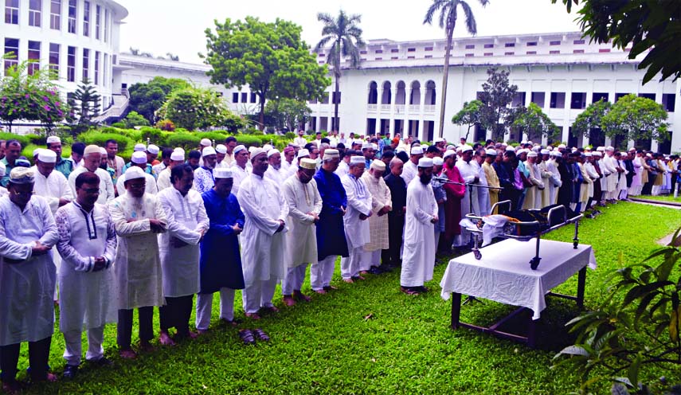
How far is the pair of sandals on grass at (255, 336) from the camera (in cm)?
537.1
